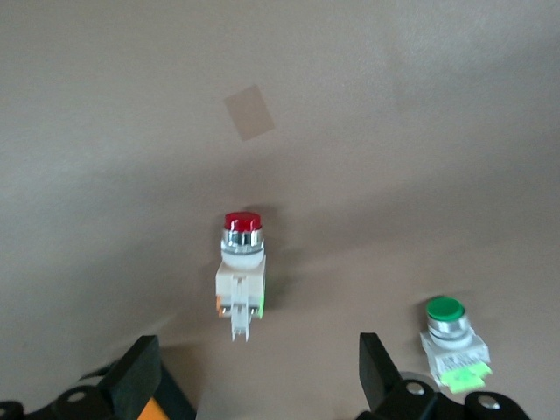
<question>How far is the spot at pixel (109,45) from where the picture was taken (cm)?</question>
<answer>20.8 cm</answer>
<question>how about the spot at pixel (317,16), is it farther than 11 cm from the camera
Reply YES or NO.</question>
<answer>YES</answer>
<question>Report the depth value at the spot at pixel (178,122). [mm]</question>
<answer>220 mm</answer>
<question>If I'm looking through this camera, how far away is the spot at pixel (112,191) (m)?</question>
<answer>0.233 m</answer>
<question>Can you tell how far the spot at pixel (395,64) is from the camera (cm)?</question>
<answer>21.2 cm</answer>
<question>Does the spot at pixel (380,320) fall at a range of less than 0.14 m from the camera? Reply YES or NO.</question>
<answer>NO</answer>
